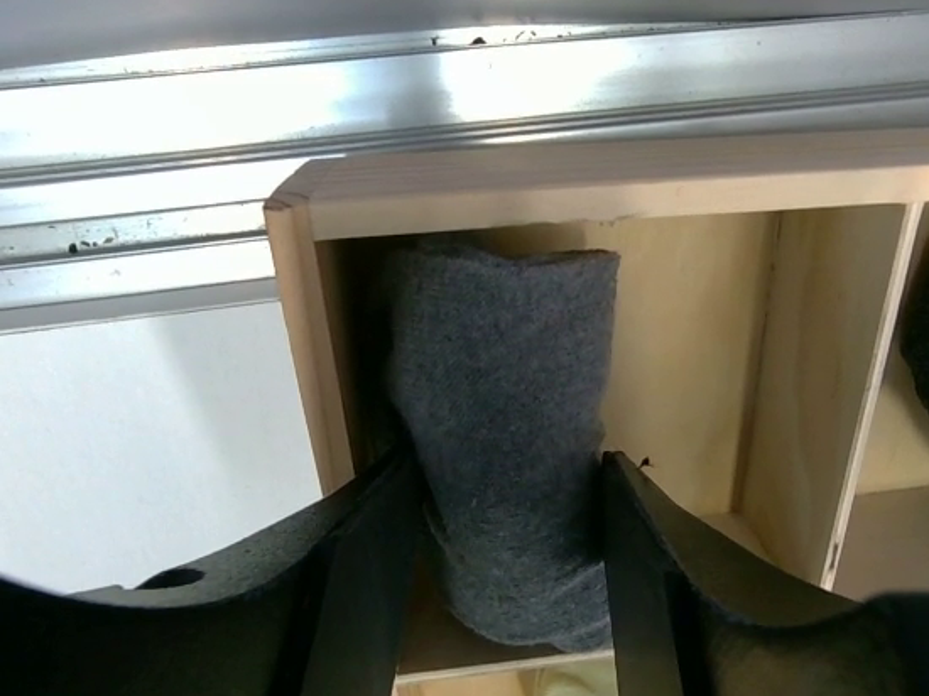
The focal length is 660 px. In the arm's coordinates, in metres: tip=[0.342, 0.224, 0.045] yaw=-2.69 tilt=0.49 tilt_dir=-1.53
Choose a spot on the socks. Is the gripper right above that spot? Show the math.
Socks: at (499, 433)
Going straight down, the gripper lands at: (511, 464)
Gap right in the image ≈ -0.005 m
Gap up in the image ≈ 0.018 m
Image right, in the arm's axes = (cos(yaw), sin(yaw)) = (cos(-2.69), sin(-2.69)) = (-0.900, -0.436)
Image up, in the arm's axes = (-sin(yaw), cos(yaw)) = (0.436, -0.900)
Move = gap right × image right + gap up × image up = -0.005 × (-0.900, -0.436) + 0.018 × (0.436, -0.900) = (0.012, -0.014) m
New position = tip + move = (0.342, 0.224) + (0.012, -0.014) = (0.354, 0.210) m
Length of the move = √(0.012² + (-0.014)²) = 0.018 m
Lined up (within 0.02 m)? 0.018 < 0.02, so yes
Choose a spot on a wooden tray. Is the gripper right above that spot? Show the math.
Wooden tray: at (676, 156)
Going straight down, the gripper lands at: (511, 464)
Gap right in the image ≈ 0.034 m
Gap up in the image ≈ 0.066 m
Image right, in the arm's axes = (cos(yaw), sin(yaw)) = (cos(-2.69), sin(-2.69)) = (-0.900, -0.436)
Image up, in the arm's axes = (-sin(yaw), cos(yaw)) = (0.436, -0.900)
Move = gap right × image right + gap up × image up = 0.034 × (-0.900, -0.436) + 0.066 × (0.436, -0.900) = (-0.002, -0.074) m
New position = tip + move = (0.342, 0.224) + (-0.002, -0.074) = (0.340, 0.150) m
Length of the move = √((-0.002)² + (-0.074)²) = 0.074 m
Lined up (within 0.02 m)? 0.074 ≥ 0.02, so no
